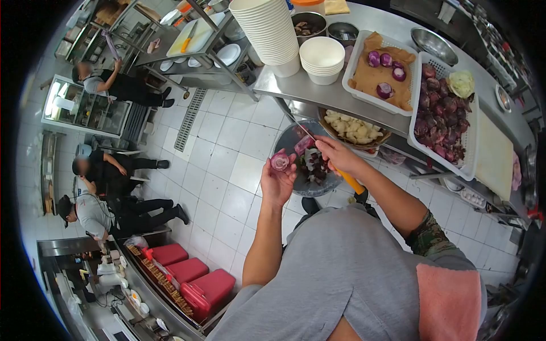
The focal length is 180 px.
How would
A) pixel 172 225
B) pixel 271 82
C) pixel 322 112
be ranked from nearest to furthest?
pixel 271 82, pixel 322 112, pixel 172 225

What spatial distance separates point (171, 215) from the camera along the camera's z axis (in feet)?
5.957

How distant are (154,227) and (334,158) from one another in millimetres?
2294

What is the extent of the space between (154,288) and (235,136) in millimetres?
1629

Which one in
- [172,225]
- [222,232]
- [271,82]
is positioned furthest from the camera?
[172,225]

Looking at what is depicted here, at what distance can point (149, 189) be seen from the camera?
2.030 m

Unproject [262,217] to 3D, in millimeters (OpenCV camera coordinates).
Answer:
(-58, 118, 453)

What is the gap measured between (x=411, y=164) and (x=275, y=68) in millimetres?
1190

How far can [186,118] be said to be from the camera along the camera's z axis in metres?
1.902

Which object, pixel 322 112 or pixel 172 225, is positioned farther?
pixel 172 225

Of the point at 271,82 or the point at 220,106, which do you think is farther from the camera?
the point at 220,106

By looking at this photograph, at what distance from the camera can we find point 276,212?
1.531 feet

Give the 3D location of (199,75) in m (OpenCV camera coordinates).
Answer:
(-0.973, -1.114, 1.616)

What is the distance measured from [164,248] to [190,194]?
2.508 feet

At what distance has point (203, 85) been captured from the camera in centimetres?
184.3

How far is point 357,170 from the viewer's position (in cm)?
38.1

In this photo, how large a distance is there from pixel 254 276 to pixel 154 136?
269.8 centimetres

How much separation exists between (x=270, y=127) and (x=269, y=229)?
1.294 meters

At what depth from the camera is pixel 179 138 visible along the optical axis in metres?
1.947

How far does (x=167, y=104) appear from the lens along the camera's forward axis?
1988mm

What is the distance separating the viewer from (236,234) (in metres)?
1.607

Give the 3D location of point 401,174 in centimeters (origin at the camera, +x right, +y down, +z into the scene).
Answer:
(104.6, 2.1, 131.6)
